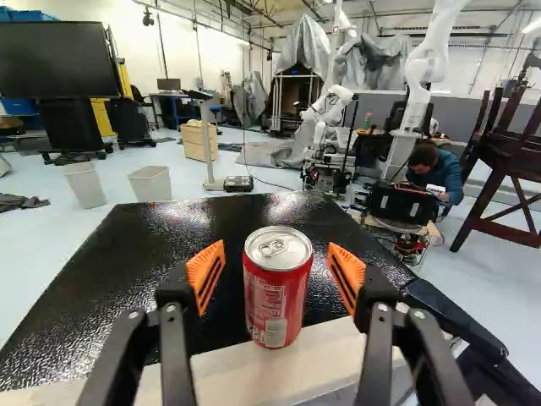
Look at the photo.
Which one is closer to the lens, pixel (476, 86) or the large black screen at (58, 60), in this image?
The large black screen at (58, 60)

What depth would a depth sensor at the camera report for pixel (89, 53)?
2.43 m

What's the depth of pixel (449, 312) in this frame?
0.22 m

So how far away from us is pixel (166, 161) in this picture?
3.39 m

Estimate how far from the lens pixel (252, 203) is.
0.45 m

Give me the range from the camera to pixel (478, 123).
1.80 m

